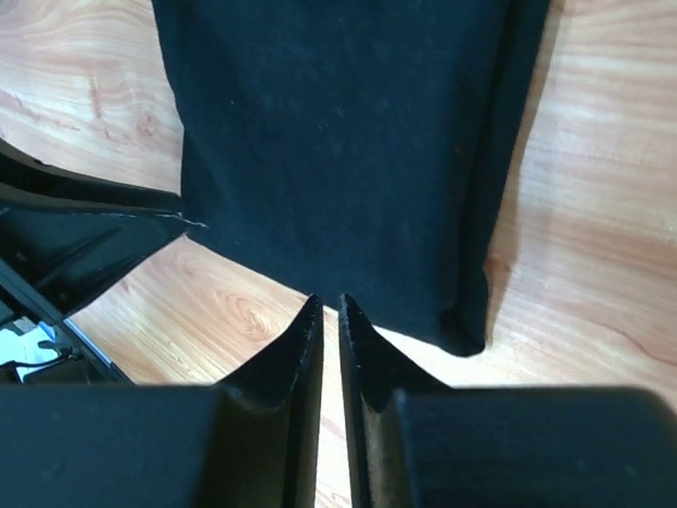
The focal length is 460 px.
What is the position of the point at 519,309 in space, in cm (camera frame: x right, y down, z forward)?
(7.1, 2.2, 18.2)

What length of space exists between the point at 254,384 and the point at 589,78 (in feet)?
0.464

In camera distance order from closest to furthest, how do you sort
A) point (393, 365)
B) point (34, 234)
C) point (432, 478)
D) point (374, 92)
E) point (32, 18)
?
point (432, 478) < point (393, 365) < point (374, 92) < point (34, 234) < point (32, 18)

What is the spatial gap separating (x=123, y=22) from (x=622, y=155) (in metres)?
0.339

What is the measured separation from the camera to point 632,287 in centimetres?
15.4

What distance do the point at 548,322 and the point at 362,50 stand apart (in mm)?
128

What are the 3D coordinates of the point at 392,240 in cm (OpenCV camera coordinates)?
(2.1, -0.5, 18.4)

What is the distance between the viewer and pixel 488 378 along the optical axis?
0.199m

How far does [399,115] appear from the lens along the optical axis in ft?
0.571

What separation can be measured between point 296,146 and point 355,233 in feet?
0.172

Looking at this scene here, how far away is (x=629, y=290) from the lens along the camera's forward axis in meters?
0.155

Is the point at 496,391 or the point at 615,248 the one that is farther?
the point at 615,248

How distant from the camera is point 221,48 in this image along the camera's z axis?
0.762 feet

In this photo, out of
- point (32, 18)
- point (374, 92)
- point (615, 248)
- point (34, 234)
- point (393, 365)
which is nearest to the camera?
point (393, 365)

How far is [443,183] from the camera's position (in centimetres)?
16.4

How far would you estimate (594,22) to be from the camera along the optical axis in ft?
0.468

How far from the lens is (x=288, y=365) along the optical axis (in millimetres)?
89

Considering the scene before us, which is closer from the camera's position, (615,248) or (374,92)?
(615,248)

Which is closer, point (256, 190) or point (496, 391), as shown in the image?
point (496, 391)

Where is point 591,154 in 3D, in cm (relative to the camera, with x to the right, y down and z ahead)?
(8.4, -3.3, 15.2)

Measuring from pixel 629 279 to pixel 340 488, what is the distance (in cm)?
21.4

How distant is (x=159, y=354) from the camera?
423 mm

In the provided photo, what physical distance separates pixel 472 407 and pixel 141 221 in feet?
0.814
